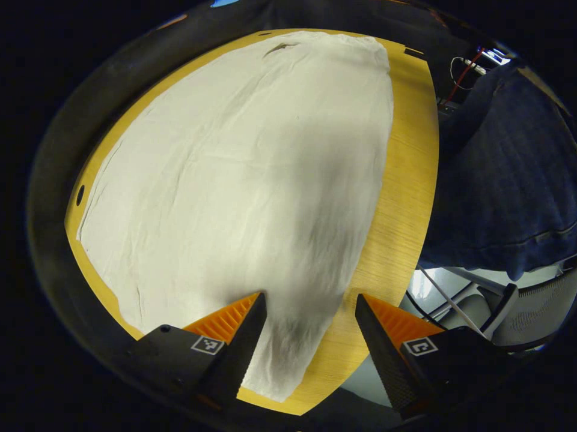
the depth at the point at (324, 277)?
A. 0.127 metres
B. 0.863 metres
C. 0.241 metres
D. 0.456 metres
A.

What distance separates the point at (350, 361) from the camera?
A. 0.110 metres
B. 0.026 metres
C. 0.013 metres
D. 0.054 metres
A.

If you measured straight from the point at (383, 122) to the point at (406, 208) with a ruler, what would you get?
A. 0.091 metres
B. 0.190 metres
A.

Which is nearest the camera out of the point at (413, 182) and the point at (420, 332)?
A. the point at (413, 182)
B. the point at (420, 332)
B.

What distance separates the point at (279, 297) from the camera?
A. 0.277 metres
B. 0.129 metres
B.

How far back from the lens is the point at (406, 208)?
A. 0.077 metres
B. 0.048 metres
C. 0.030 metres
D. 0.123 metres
D.

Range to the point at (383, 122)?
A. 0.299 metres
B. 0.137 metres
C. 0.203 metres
B.

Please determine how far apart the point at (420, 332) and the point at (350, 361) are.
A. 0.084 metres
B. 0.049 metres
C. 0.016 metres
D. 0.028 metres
A.

